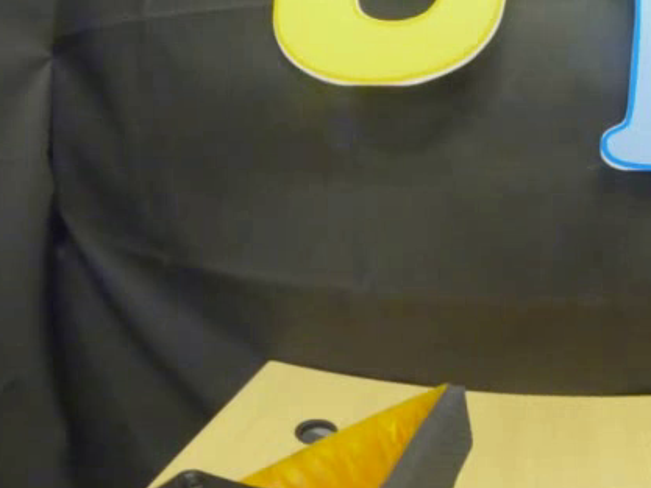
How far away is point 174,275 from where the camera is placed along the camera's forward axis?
2.739 feet

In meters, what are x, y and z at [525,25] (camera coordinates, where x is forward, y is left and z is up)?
(0.469, -0.204, 0.275)

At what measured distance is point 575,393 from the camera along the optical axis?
59.5cm

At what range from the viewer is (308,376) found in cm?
75.5

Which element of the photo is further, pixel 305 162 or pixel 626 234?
pixel 305 162

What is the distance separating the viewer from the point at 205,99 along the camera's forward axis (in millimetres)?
689

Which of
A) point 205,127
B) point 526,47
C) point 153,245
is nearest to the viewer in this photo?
point 526,47

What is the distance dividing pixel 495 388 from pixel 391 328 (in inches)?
6.71

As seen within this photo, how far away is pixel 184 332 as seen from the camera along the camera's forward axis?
877mm

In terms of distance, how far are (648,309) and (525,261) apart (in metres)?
0.170

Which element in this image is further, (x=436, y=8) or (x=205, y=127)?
(x=205, y=127)

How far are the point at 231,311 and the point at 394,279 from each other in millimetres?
299

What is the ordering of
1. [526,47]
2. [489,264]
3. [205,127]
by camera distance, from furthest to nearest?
[205,127], [489,264], [526,47]

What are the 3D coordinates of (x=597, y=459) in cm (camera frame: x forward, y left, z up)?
(48.1, -27.7, -30.4)

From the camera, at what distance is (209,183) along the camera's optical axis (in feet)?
2.384

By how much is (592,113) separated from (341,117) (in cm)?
30.1

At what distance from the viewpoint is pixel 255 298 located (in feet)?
2.500

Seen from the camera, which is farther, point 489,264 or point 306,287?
point 306,287

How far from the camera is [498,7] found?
473mm

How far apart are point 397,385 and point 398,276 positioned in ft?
0.660

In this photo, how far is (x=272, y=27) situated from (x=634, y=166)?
0.499 metres

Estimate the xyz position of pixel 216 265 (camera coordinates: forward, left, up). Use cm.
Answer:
(77.6, 17.5, -4.2)

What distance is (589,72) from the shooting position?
1.485 feet
